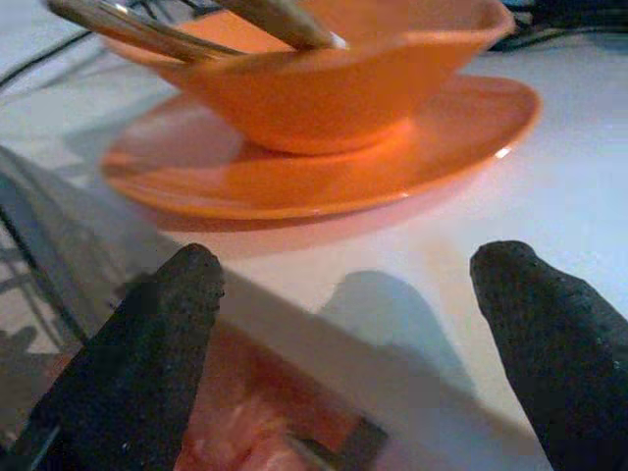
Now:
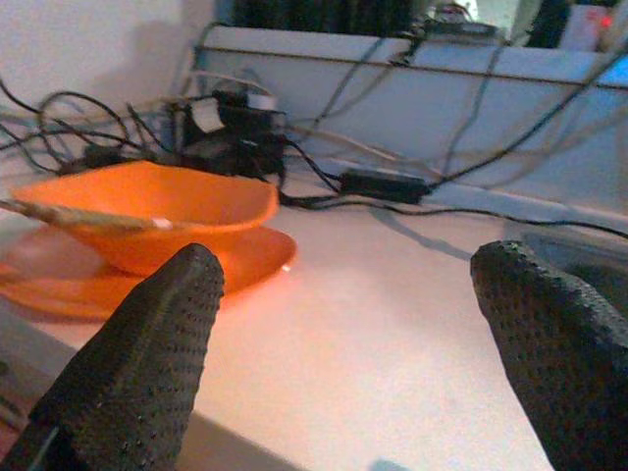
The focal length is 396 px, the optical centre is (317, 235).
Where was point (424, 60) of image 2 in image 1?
out of view
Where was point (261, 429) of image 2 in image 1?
out of view
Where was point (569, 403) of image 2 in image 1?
on the gripper
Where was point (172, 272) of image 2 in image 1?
on the gripper
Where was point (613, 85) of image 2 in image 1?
out of view
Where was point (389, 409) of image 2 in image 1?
out of view
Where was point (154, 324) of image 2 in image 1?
on the gripper
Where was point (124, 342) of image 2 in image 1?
on the gripper
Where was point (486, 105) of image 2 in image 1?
out of view
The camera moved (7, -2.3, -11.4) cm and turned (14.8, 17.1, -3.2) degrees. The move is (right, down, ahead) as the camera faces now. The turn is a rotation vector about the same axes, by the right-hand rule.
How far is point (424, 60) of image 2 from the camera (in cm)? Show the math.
Match in image 1: out of view, so can't triangulate
Depth ≈ 56.1 cm
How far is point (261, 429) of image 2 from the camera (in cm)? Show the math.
Match in image 1: out of view, so can't triangulate
Depth ≈ 20.3 cm
